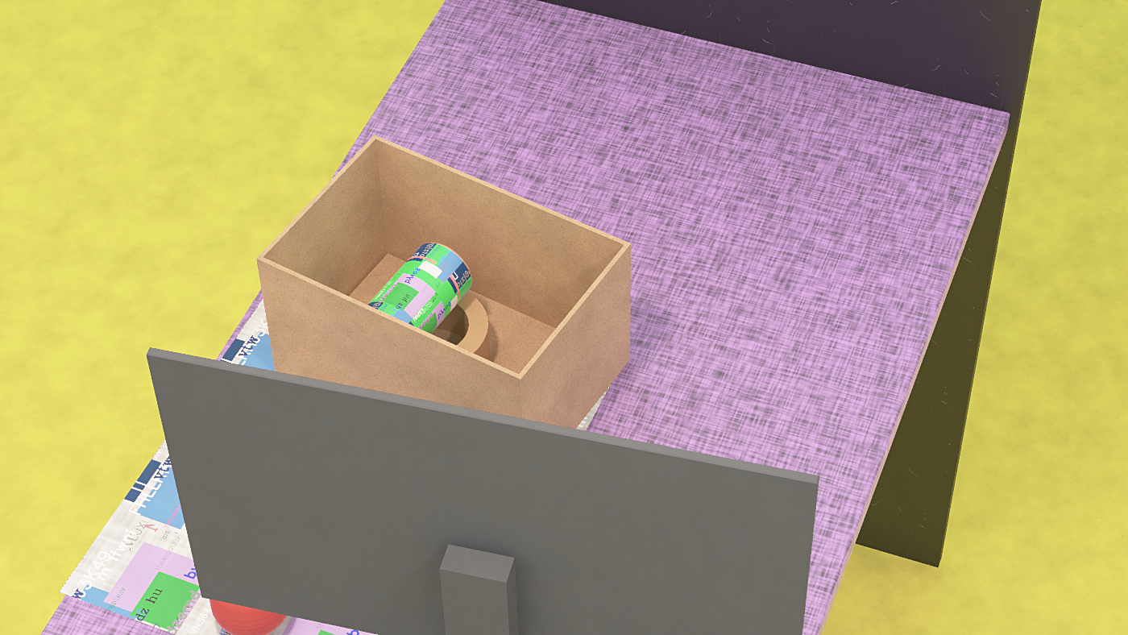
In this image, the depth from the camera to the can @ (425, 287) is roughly 225cm.
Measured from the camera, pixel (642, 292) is 240cm away.
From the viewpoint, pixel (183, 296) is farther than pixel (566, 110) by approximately 99cm.
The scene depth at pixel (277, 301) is 224cm.
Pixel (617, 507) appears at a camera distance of 175cm.
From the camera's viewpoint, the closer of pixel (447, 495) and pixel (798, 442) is pixel (447, 495).
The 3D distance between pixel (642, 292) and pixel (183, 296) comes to 136cm.
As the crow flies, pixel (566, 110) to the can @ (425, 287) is 42cm.
